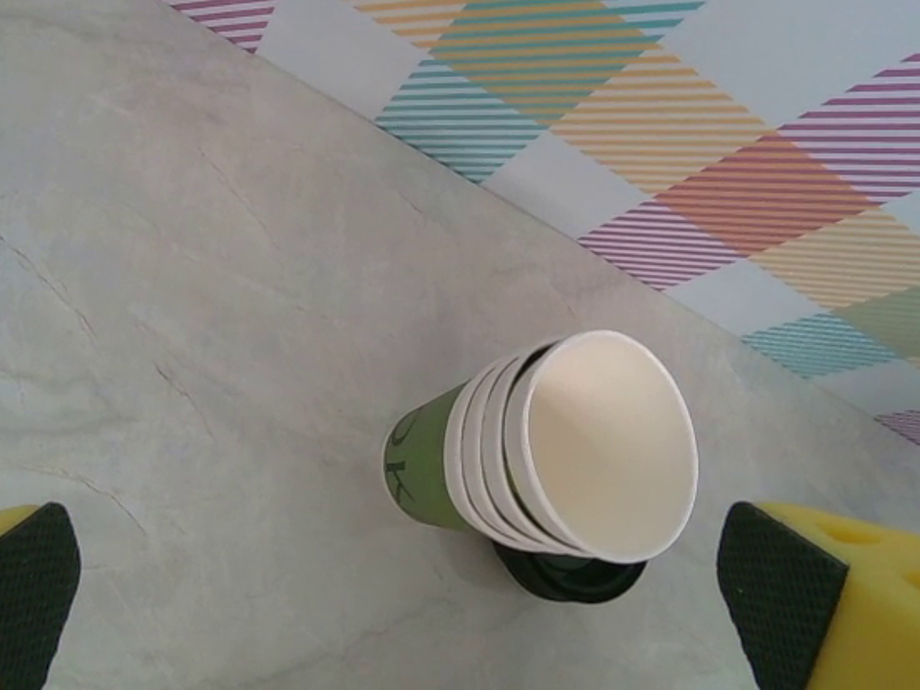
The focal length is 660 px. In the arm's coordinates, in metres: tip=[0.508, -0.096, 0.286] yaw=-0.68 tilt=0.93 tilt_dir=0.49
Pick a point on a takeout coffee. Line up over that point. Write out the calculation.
Takeout coffee: pixel (600, 449)
Spot straight below the gripper: (136, 548)
Gap right in the picture ≈ 0.182 m
Gap up in the picture ≈ 0.043 m
Picture right, in the arm's axes = (cos(yaw), sin(yaw)) = (cos(-0.68), sin(-0.68)) = (0.778, -0.629)
Picture up, in the arm's axes = (-sin(yaw), cos(yaw)) = (0.629, 0.778)
Move = gap right × picture right + gap up × picture up = 0.182 × (0.778, -0.629) + 0.043 × (0.629, 0.778) = (0.169, -0.081) m
Target = tip + move = (0.508, -0.096) + (0.169, -0.081) = (0.677, -0.177) m
Distance to move = √(0.169² + (-0.081)²) = 0.187 m
Lined up to begin with (within 0.02 m)? 0.187 ≥ 0.02, so no
